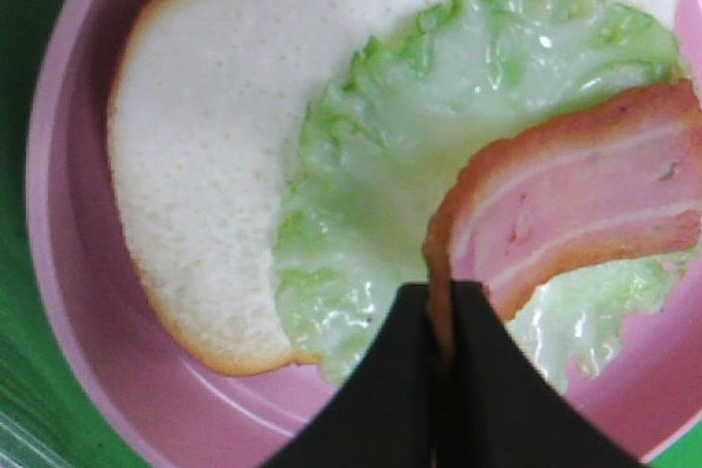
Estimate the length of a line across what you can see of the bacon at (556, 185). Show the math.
Actual size ≈ 3.7 cm
Edge pixels: (533, 127), (588, 265)
Apparent size = sqrt((588 - 533)^2 + (265 - 127)^2) = 149 px
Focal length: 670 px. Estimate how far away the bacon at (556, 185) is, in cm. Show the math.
Depth = focal length * actual size / apparent size = 670 * 3.7 / 149 = 16.6 cm
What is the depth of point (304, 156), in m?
0.143
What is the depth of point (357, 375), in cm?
8.6
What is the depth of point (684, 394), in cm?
21.0
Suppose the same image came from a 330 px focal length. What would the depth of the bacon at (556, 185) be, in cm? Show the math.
Depth = focal length * actual size / apparent size = 330 * 3.7 / 149 = 8.2 cm
